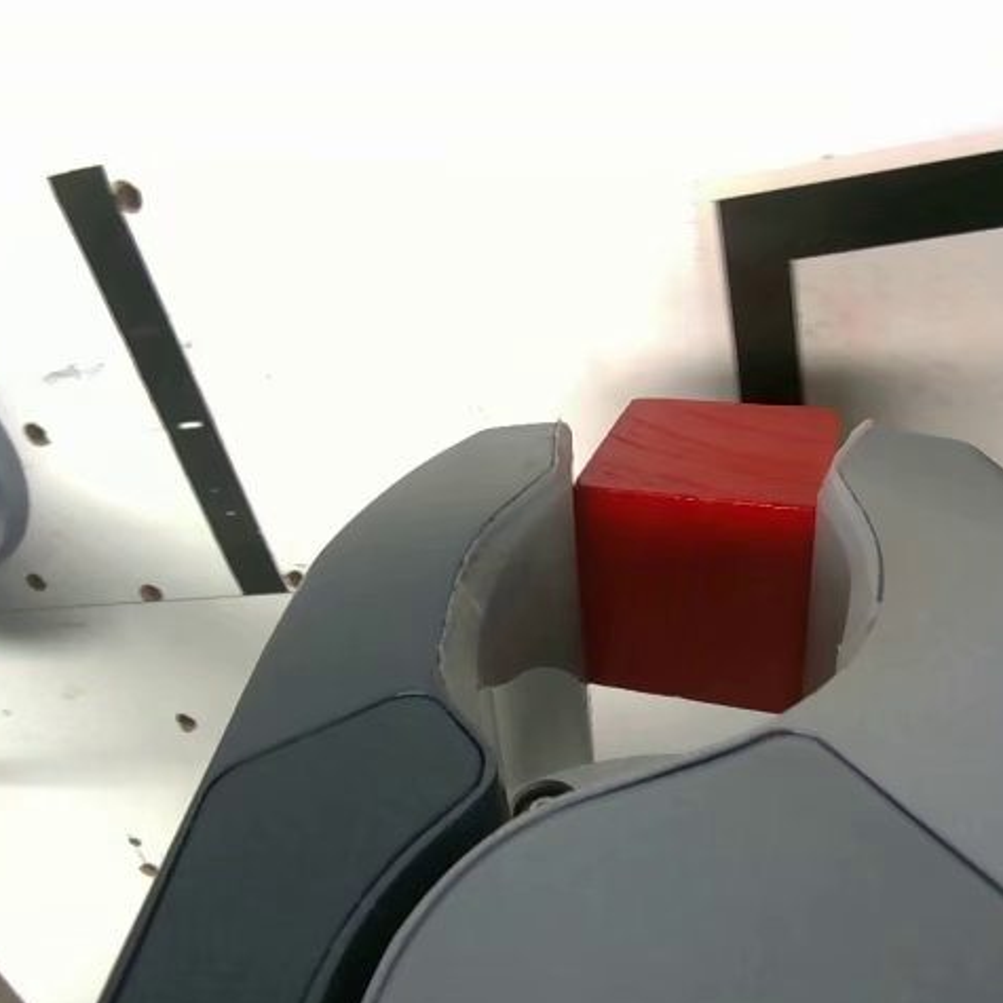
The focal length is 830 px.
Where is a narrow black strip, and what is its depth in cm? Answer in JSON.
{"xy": [108, 248], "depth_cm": 24.9}
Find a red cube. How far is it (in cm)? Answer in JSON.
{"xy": [672, 621], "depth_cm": 12.7}
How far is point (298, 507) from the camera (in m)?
0.284
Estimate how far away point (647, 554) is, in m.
0.125
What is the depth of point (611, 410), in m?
0.246
